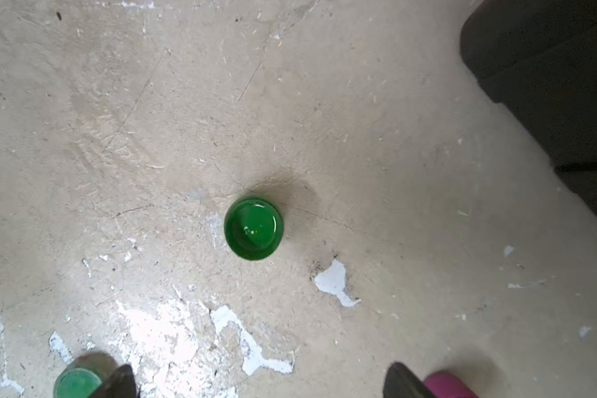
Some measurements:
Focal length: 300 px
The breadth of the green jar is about 3 cm.
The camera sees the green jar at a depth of 16 cm.
